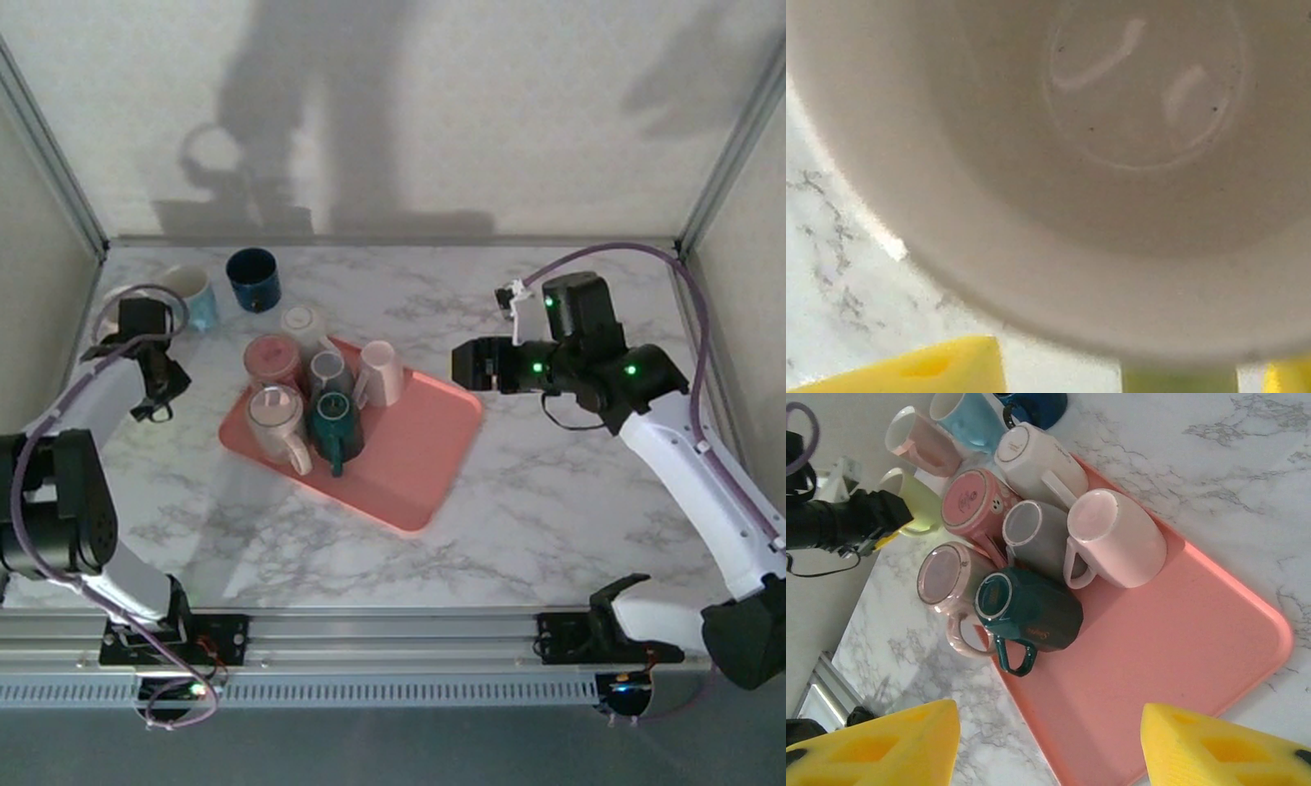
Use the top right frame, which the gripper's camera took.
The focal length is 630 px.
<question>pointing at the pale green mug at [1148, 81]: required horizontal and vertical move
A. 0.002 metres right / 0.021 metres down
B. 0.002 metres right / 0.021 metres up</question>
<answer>B. 0.002 metres right / 0.021 metres up</answer>
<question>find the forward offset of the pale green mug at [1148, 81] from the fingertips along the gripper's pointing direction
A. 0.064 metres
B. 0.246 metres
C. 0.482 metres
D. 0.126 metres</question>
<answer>A. 0.064 metres</answer>
